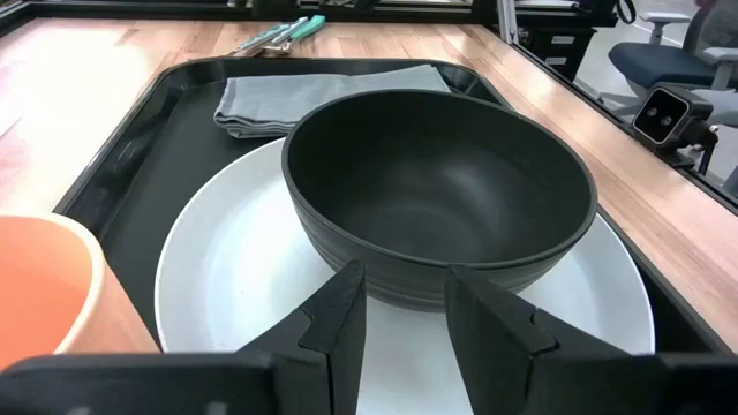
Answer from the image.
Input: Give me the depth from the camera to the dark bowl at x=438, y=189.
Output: Roughly 9.8 inches from the viewpoint.
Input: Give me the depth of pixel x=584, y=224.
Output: Roughly 6.1 inches from the viewpoint.
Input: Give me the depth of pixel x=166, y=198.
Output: Roughly 11.2 inches from the viewpoint.
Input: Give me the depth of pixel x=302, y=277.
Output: Roughly 8.7 inches from the viewpoint.
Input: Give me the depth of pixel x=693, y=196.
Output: Roughly 12.8 inches from the viewpoint.
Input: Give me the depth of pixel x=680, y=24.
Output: Roughly 82.8 inches from the viewpoint.
